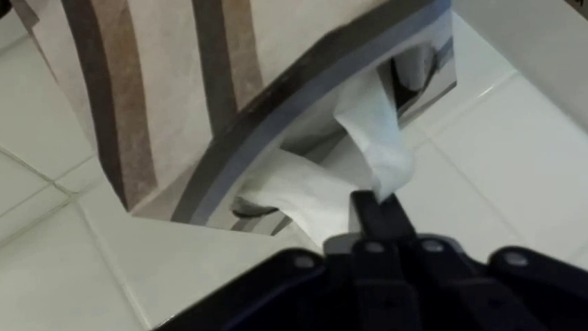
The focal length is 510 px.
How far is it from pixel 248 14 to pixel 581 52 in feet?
1.05

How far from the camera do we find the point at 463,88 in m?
0.37

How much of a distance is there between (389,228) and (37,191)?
27.2cm

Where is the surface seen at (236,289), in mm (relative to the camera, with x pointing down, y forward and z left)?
(27, 109, 12)

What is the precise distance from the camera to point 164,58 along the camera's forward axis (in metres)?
0.15

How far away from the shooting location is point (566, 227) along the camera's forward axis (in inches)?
12.92

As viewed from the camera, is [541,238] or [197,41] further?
[541,238]

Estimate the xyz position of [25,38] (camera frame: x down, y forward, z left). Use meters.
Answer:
(-0.060, 0.235, 0.126)

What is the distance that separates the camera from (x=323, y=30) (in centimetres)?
13.6

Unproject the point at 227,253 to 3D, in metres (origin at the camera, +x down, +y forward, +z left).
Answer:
(0.059, 0.336, 0.044)

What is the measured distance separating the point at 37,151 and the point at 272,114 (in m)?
0.21

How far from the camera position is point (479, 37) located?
1.250 ft

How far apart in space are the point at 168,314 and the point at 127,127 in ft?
0.69

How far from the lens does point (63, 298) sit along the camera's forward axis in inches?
13.12

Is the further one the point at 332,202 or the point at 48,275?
the point at 48,275

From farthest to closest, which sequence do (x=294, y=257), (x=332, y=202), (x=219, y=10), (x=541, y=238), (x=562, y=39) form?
(x=562, y=39) → (x=541, y=238) → (x=332, y=202) → (x=219, y=10) → (x=294, y=257)

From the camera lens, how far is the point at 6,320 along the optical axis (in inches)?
13.01

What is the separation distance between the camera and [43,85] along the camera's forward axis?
264 millimetres

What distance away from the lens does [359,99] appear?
165mm

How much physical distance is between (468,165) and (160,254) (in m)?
0.22

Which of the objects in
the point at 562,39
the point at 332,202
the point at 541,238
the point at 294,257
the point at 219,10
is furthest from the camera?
the point at 562,39

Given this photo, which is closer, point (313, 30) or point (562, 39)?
point (313, 30)

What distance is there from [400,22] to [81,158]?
0.25 meters
